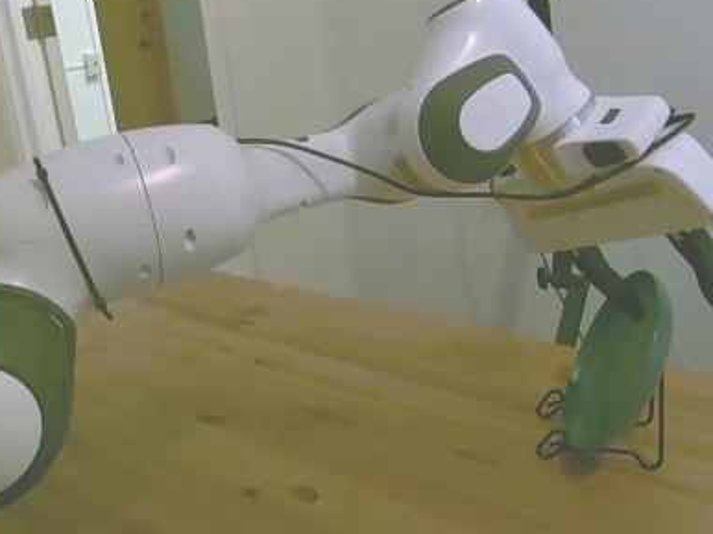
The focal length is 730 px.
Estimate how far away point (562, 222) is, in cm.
65.9
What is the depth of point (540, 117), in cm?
58.0
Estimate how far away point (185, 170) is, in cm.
45.8
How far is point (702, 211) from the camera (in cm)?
55.0
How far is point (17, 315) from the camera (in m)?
0.401
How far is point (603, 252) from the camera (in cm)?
67.9
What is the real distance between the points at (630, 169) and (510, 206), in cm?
14.4
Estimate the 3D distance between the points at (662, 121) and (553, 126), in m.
0.078
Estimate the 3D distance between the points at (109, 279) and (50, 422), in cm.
9.6
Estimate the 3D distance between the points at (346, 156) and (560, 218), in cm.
20.5
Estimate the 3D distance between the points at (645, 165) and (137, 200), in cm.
38.2
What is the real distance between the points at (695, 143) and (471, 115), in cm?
17.8
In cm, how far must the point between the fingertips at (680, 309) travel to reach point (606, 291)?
6.2
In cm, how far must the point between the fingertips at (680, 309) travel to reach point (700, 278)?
6.3
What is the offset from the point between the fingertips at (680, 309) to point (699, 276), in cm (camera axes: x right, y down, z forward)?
-1.3, -3.7, -5.0
